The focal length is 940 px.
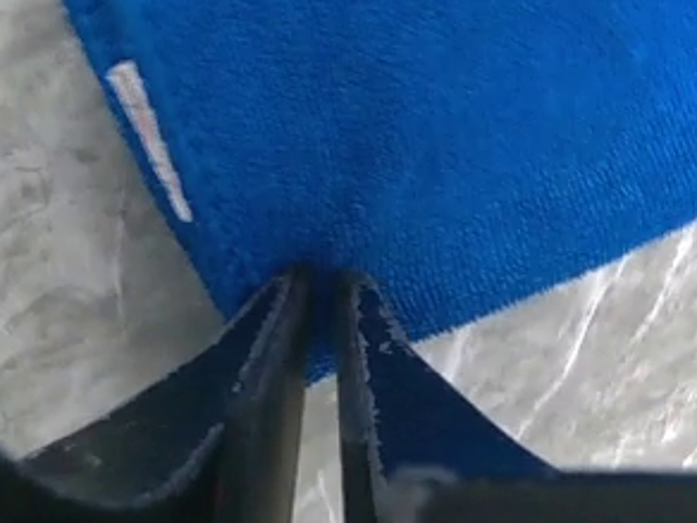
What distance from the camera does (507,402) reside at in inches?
7.56

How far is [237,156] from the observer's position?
5.40 inches

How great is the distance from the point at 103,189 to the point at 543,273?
80 mm

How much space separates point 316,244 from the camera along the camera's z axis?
0.490ft

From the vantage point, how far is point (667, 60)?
157mm

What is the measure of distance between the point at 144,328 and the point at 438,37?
6.4cm

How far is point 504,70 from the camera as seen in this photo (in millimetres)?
147

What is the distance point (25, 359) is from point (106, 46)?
0.167 feet

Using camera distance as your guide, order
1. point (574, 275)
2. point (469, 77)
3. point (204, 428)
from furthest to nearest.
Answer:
point (574, 275), point (469, 77), point (204, 428)

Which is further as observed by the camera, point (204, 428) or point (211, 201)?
point (211, 201)

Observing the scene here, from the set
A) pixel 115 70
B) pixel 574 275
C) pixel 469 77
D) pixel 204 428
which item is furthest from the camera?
pixel 574 275

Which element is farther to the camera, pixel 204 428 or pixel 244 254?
pixel 244 254

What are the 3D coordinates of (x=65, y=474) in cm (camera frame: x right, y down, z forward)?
(-2.1, 1.6, 7.2)

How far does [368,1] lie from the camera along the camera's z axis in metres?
0.133

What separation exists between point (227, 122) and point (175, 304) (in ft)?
0.105

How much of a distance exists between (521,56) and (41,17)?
0.239 ft

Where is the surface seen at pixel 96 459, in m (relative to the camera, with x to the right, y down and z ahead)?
(-0.020, 0.016, 0.077)

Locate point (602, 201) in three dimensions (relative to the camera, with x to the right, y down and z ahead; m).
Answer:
(0.046, -0.011, 0.168)

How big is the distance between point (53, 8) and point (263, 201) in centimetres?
4.2

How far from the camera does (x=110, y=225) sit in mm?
138

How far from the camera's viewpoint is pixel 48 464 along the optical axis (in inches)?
3.00

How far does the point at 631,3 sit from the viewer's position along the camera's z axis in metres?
0.149
